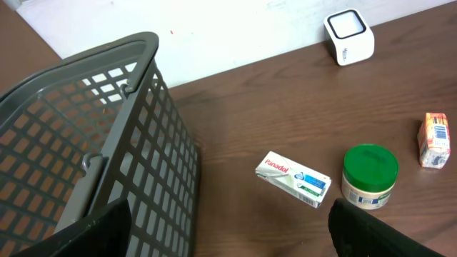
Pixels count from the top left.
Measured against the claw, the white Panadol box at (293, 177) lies right.
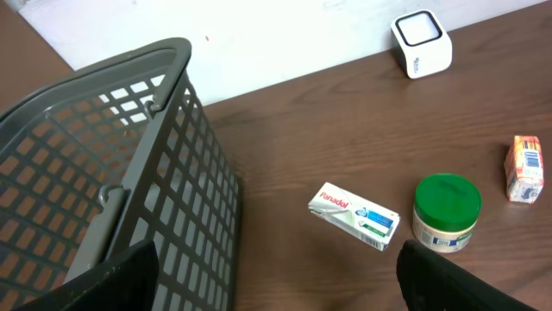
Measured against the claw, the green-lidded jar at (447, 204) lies right.
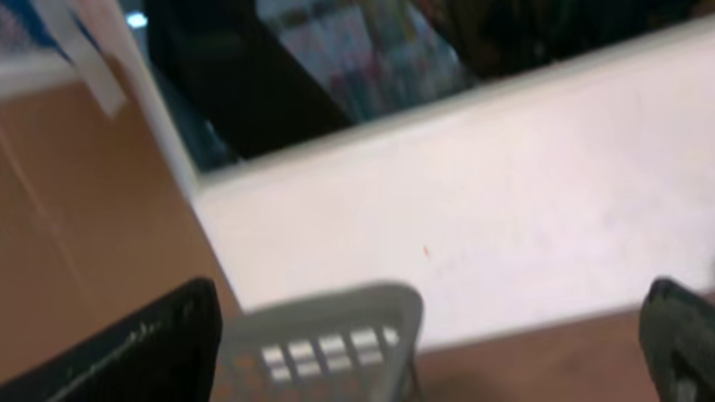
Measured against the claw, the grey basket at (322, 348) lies left.
